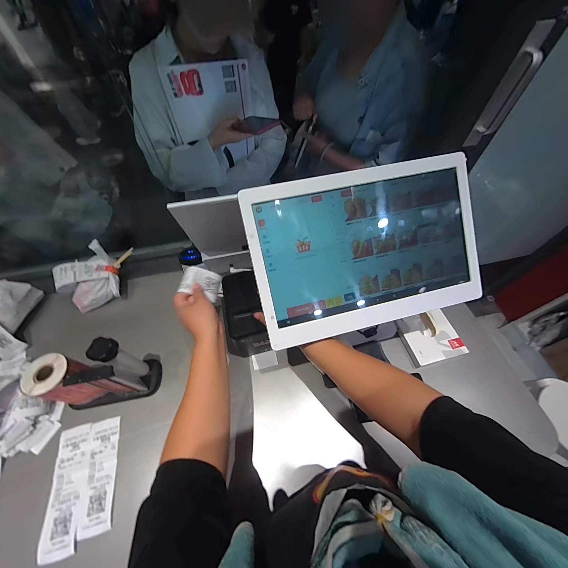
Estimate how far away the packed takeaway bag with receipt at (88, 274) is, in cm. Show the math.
Edge pixels: (65, 293), (131, 248)
Physical size ≈ 20.4 cm
Size in pixels = √((131 − 65)² + (293 − 248)²) = 80 px
Focal length ≈ 240 px
Distance from the camera = focal length × physical size ÷ size in pixels = 240 × 20.4 ÷ 80 = 61.2 cm
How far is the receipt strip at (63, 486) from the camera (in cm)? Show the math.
Edge pixels: (74, 427), (53, 563)
Physical size ≈ 24.9 cm
Size in pixels = √((74 − 53)² + (563 − 427)²) = 138 px
Distance from the camera = focal length × physical size ÷ size in pixels = 240 × 24.9 ÷ 138 = 43.3 cm
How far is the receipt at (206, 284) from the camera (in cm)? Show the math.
Edge pixels: (180, 282), (222, 296)
Physical size ≈ 8.6 cm
Size in pixels = √((222 − 180)² + (296 − 282)²) = 44 px
Distance from the camera = focal length × physical size ÷ size in pixels = 240 × 8.6 ÷ 44 = 46.9 cm
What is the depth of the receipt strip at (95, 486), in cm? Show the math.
Edge pixels: (104, 420), (93, 537)
Physical size ≈ 21.8 cm
Size in pixels = √((104 − 93)² + (537 − 420)²) = 118 px
Distance from the camera = focal length × physical size ÷ size in pixels = 240 × 21.8 ÷ 118 = 44.3 cm
